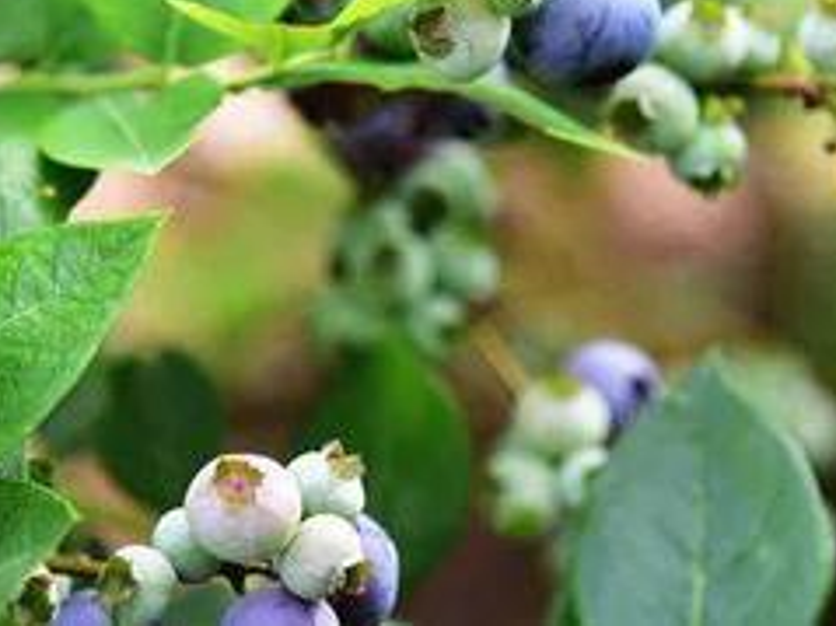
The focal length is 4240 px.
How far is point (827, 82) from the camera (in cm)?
48.2
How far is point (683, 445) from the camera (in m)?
0.494
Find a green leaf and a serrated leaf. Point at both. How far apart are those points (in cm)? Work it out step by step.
Green leaf: at (445, 85), depth ≈ 44.7 cm
Serrated leaf: at (1, 344), depth ≈ 41.2 cm
Offset in the image plane ≈ 5.1 cm
Depth offset = 44.7 − 41.2 = 3.5 cm
Distance = √(offset in the image plane² + depth offset²) = √(5.1² + 3.5²) = 6.2 cm
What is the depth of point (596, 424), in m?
0.527
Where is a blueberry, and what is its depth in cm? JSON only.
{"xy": [589, 22], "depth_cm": 44.6}
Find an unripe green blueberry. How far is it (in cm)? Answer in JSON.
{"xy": [243, 508], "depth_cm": 40.5}
